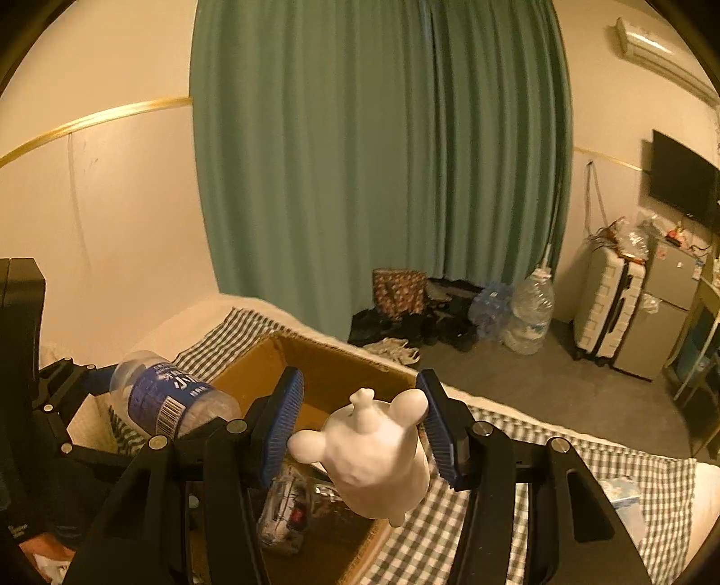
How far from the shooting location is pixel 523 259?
1579 mm

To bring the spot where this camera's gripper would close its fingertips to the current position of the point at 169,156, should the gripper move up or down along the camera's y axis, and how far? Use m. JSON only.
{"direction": "up", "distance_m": 0.367}

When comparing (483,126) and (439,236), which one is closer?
(483,126)

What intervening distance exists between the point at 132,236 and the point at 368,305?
4.018 feet

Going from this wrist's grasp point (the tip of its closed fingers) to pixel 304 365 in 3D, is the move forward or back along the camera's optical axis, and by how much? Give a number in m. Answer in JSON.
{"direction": "forward", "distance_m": 0.209}

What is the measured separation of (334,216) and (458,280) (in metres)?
1.250

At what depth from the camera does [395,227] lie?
59.73 inches

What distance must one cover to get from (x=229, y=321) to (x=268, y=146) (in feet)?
1.769

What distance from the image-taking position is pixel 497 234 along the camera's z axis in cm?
162.7

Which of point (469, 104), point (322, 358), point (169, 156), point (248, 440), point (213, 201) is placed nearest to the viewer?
point (248, 440)

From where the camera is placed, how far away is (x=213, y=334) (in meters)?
0.544

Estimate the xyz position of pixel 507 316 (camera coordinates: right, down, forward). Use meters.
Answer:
(0.763, 0.072, 1.296)

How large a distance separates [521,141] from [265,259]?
1596mm

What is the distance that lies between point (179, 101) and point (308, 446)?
0.740 meters

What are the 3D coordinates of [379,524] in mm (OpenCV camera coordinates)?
(13, 152, 144)

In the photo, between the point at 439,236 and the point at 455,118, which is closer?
the point at 455,118

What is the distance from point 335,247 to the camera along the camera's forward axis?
1.095 meters

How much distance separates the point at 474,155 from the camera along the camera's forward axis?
1505 millimetres

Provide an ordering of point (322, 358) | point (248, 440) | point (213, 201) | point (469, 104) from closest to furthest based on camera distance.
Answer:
point (248, 440) → point (322, 358) → point (213, 201) → point (469, 104)

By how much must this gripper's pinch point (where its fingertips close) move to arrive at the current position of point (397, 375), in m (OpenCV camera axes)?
(0.035, 0.036, 0.135)

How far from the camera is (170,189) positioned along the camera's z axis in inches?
19.19

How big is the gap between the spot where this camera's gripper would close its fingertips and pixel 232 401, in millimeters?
83

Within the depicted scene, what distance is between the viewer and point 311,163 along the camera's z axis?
87.5 cm

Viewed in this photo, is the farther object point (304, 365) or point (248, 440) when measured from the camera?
point (304, 365)

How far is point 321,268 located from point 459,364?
0.785 m

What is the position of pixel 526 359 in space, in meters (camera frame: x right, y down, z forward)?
(0.869, 0.298, 1.241)

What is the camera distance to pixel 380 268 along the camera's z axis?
156.1cm
